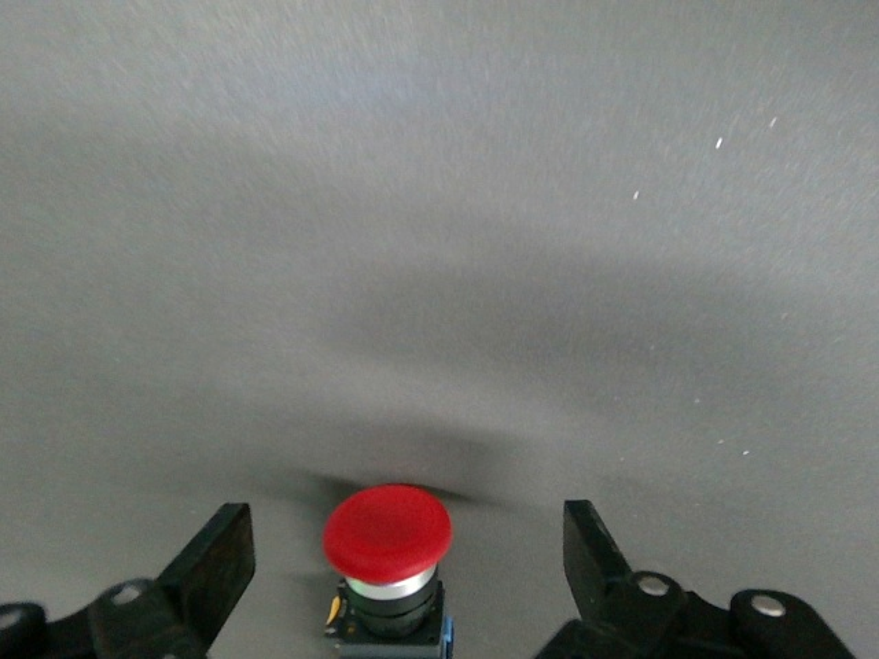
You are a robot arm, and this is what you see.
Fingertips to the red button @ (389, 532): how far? roughly 9 millimetres
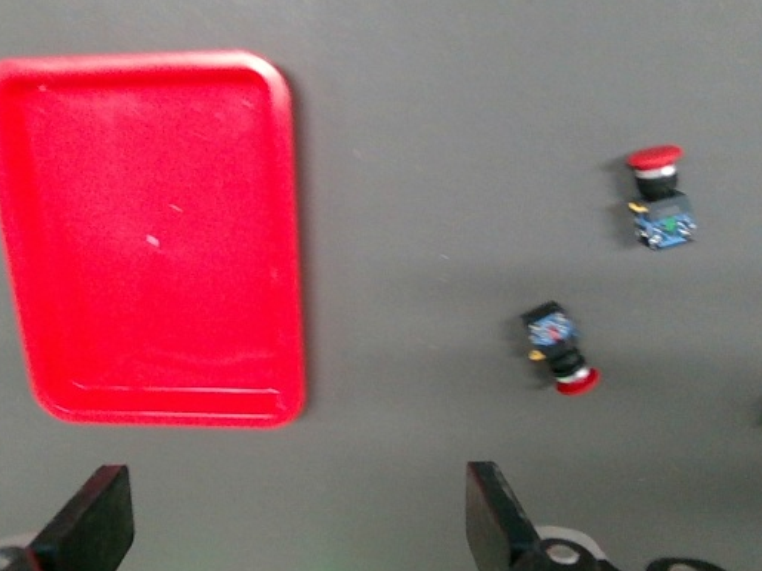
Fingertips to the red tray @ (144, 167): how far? roughly 415 millimetres
